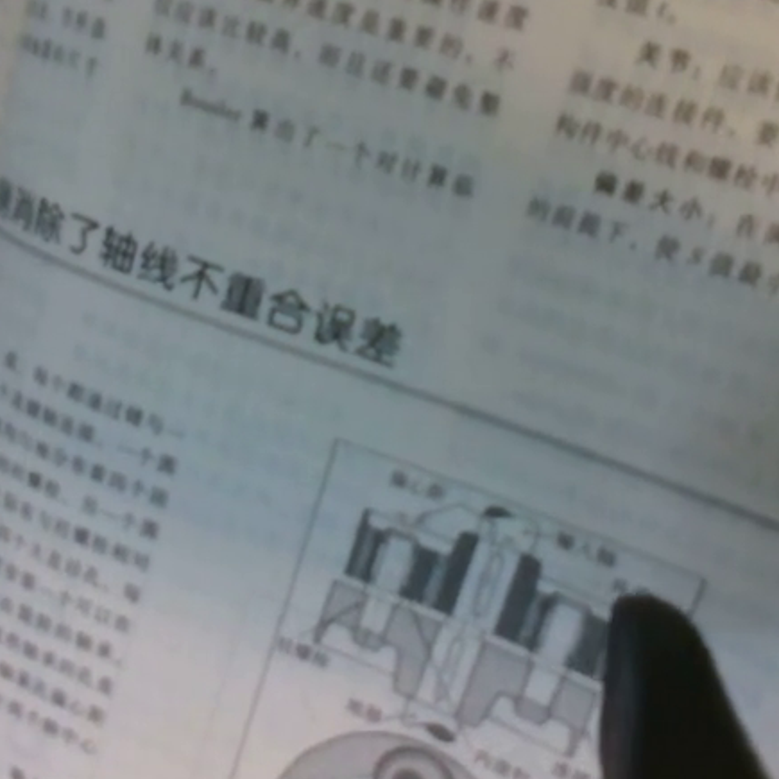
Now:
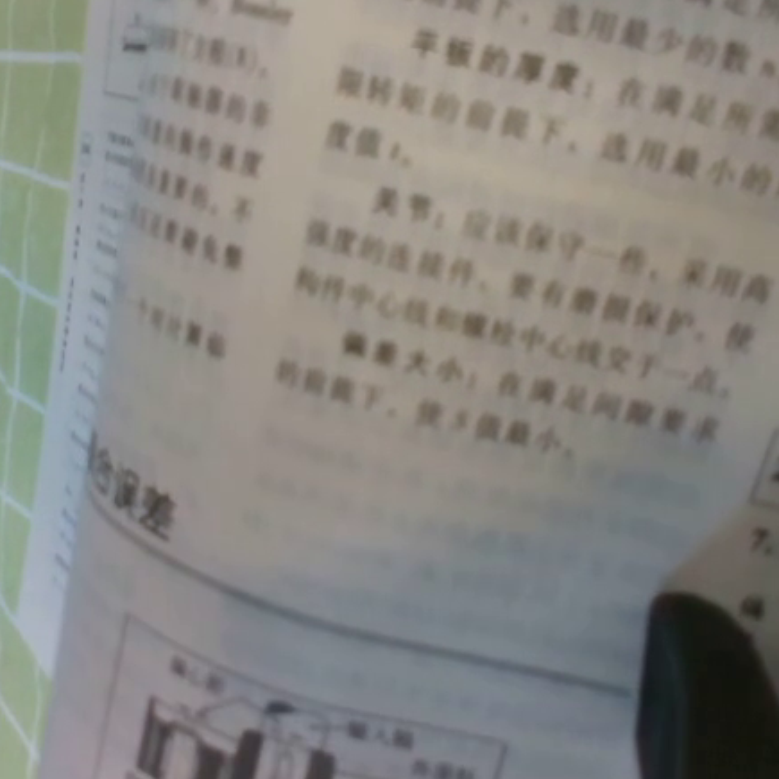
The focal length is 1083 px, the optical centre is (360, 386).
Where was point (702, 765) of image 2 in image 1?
on the gripper
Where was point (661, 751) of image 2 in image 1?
on the gripper
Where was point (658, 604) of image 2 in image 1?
on the gripper
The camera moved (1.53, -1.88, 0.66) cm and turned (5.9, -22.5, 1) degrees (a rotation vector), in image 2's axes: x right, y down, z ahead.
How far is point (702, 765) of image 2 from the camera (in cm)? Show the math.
Match in image 1: it moves with the camera, so can't triangulate
Depth by eye ≈ 8.5 cm
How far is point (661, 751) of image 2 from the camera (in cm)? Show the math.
Match in image 1: it moves with the camera, so can't triangulate
Depth by eye ≈ 10.4 cm
